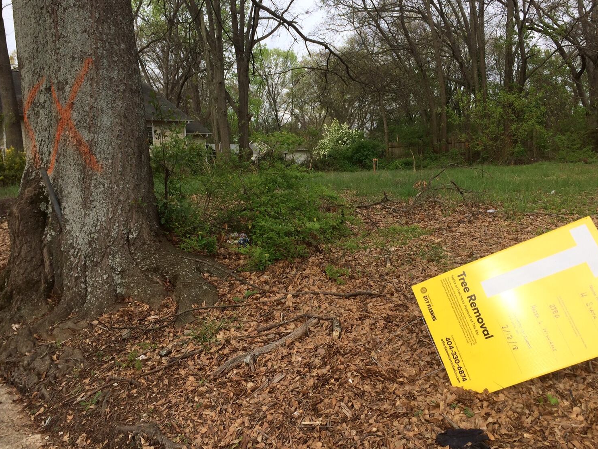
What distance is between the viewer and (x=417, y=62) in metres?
25.2

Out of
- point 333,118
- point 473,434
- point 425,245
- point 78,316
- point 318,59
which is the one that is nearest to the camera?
point 473,434

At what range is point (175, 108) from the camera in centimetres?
499

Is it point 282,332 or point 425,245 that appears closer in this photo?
point 282,332

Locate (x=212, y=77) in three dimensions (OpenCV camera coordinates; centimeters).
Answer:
(-463, -790, 2195)

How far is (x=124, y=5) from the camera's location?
166 inches

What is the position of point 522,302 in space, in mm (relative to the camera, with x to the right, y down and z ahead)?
(1338, 466, 2430)

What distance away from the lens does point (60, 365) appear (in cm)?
344

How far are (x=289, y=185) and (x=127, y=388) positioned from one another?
2.98m

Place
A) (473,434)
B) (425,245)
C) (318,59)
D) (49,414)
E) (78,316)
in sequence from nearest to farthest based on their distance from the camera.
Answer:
1. (473,434)
2. (49,414)
3. (78,316)
4. (425,245)
5. (318,59)

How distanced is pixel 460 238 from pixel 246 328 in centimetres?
350

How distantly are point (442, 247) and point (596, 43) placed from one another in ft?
53.8

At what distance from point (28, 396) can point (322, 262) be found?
304 centimetres

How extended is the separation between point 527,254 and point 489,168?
1417cm

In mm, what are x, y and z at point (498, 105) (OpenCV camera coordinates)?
(9168, -5473, 18593)

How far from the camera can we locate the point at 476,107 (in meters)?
19.0

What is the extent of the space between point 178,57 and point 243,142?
1954 cm

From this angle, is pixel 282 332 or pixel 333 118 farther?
pixel 333 118

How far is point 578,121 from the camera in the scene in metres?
20.0

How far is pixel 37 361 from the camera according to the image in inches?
139

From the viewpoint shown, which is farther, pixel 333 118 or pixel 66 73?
pixel 333 118

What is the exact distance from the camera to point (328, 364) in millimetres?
3066

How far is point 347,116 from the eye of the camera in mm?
39788
